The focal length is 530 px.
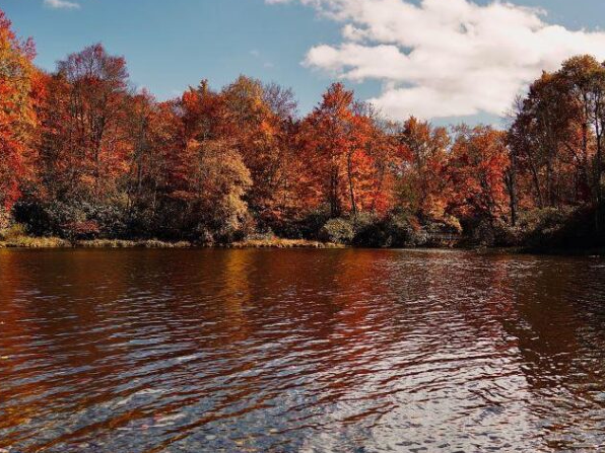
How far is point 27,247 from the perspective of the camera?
47010 millimetres

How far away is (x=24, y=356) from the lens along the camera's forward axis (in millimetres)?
10360

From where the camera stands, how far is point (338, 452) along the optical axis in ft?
20.8

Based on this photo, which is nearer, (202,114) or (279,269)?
(279,269)

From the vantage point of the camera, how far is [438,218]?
61.7 m

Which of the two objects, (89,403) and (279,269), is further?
(279,269)

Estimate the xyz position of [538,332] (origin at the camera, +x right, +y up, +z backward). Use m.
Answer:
(6.06, -2.75, -13.70)

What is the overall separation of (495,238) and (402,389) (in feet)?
164

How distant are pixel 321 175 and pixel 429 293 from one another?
45.5m

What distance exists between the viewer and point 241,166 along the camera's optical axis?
58.3 meters

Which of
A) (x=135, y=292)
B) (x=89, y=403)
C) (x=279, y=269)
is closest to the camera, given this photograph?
(x=89, y=403)

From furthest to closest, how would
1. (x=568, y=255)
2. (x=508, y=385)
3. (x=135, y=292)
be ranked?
(x=568, y=255) → (x=135, y=292) → (x=508, y=385)

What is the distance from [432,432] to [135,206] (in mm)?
56921

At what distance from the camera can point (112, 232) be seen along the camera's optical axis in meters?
55.7

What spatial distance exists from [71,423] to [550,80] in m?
59.1

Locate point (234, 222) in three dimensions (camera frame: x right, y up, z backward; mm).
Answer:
(-7378, 420, -56916)

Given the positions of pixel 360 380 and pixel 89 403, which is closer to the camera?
pixel 89 403

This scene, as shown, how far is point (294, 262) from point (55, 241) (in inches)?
1107

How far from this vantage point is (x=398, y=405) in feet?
26.5

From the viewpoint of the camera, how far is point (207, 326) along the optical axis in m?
13.8

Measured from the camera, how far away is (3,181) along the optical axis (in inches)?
2006

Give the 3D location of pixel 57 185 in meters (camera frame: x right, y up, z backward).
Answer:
(-26.98, 4.46, -56.88)

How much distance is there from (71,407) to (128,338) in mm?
4608
